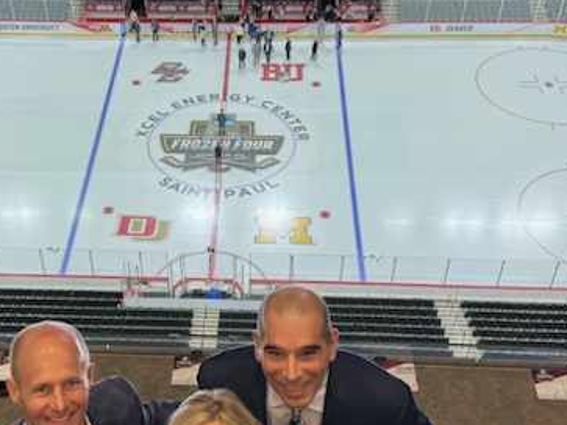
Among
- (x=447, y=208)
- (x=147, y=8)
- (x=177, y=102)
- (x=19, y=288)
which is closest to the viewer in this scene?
(x=19, y=288)

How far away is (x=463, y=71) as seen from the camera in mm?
24292

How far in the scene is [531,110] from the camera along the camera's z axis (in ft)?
73.7

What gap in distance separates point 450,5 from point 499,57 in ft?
7.84

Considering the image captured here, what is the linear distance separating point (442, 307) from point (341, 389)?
11122 millimetres

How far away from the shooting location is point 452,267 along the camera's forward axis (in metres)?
16.5

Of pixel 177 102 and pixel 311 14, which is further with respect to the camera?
pixel 311 14

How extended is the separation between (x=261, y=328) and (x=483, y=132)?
18.7 m

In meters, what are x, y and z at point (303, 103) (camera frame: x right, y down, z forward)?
(0.53, -3.00, 22.39)

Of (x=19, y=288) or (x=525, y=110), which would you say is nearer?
(x=19, y=288)

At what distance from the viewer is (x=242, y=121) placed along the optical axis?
2144 cm

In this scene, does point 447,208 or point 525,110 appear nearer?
point 447,208

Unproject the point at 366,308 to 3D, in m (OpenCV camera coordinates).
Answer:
(1.41, 1.67, 14.17)

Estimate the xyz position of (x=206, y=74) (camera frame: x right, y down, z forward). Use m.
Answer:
(-2.29, -4.09, 23.66)

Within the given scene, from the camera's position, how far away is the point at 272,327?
3.57 meters

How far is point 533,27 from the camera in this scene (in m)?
26.3

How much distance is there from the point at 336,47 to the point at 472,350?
15662 millimetres

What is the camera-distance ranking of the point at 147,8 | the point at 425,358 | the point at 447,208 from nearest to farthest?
the point at 425,358, the point at 447,208, the point at 147,8

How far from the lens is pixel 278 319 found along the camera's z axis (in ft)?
11.7

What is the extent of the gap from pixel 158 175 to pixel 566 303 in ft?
30.9

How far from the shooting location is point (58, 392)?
10.7 feet

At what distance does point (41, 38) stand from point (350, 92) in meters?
10.3

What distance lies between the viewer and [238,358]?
3925 millimetres
